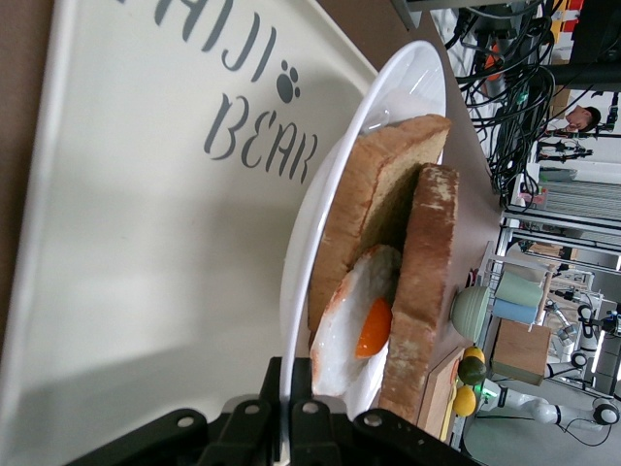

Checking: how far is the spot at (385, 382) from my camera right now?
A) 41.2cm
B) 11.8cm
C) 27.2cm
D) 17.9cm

D

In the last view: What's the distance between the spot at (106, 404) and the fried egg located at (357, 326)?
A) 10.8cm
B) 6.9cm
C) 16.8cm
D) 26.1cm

A

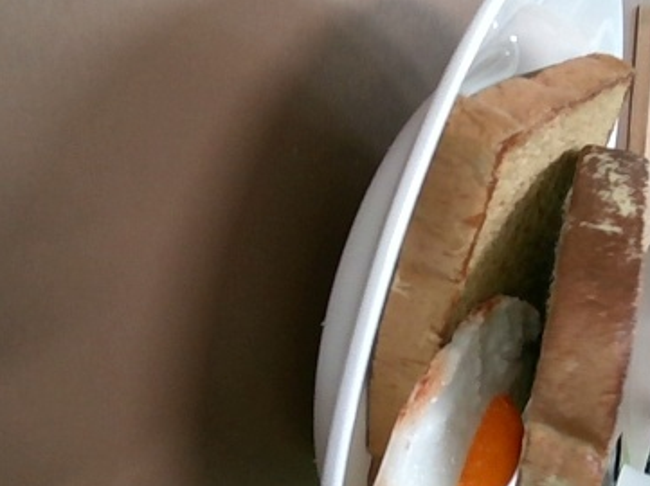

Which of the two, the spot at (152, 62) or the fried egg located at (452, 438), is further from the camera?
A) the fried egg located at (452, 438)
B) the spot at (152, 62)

A

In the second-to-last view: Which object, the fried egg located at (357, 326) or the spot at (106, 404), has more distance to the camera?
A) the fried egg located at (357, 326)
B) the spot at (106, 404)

A

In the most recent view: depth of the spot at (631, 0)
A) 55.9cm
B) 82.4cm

A

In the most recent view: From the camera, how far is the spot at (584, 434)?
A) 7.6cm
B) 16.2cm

B

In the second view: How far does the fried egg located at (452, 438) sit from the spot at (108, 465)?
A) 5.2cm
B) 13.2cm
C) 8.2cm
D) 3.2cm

C

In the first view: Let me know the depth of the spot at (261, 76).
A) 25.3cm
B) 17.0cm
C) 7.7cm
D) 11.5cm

B

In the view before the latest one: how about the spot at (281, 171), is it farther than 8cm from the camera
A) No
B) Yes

B

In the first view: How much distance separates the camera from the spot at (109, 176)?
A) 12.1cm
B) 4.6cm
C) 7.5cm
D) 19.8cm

A

